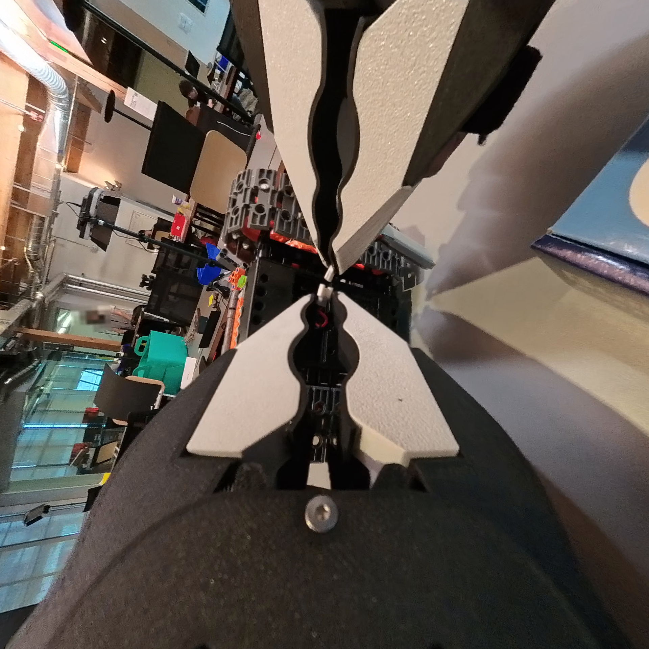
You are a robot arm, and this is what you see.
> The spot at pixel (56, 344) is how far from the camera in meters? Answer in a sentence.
The camera is 4.43 m from the spot at pixel (56, 344).
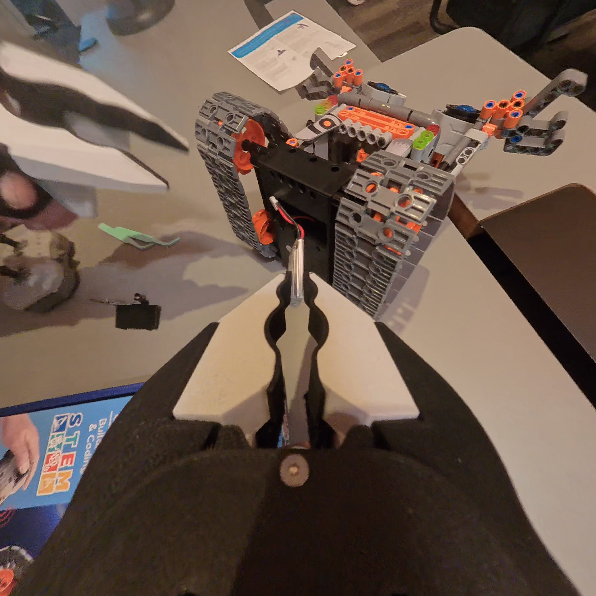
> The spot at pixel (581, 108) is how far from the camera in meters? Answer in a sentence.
The camera is 0.26 m from the spot at pixel (581, 108).
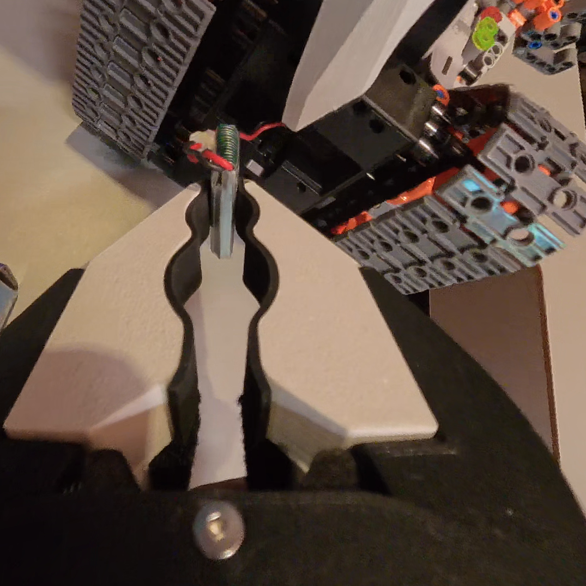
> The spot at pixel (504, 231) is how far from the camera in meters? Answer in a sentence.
The camera is 0.14 m from the spot at pixel (504, 231).
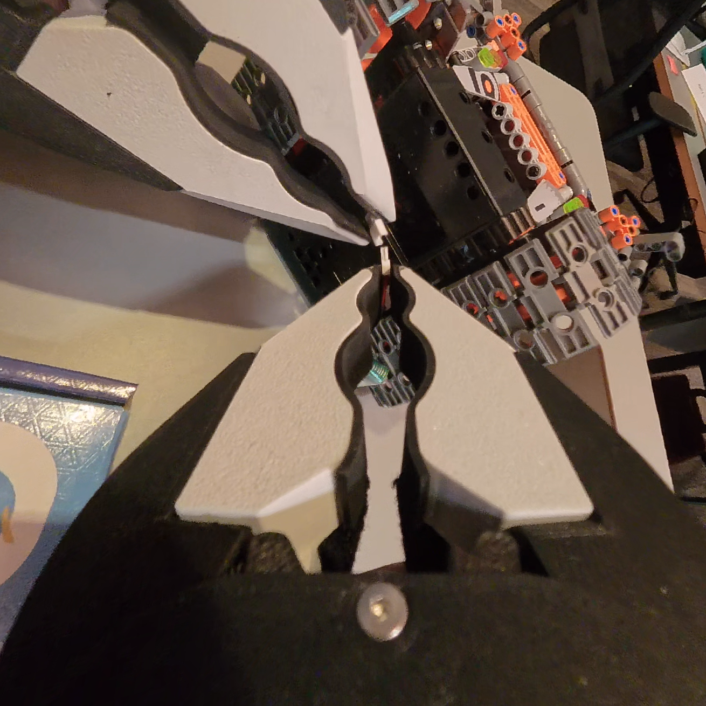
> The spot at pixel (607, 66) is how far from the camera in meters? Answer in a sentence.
The camera is 1.18 m from the spot at pixel (607, 66).
